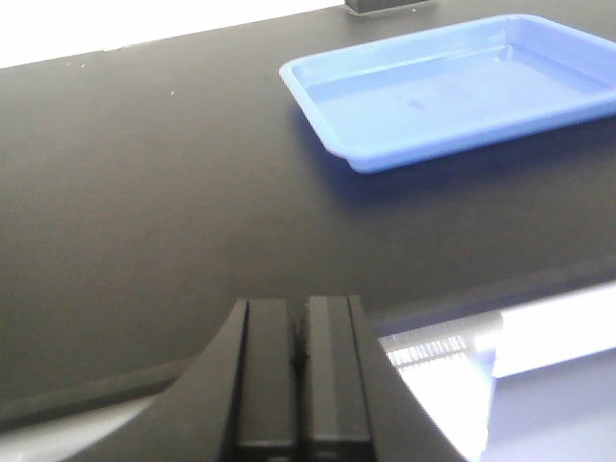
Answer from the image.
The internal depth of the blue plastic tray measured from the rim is 3 cm.
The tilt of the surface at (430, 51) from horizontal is 71°.
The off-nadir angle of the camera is 51°.
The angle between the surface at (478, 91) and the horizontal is 1°.
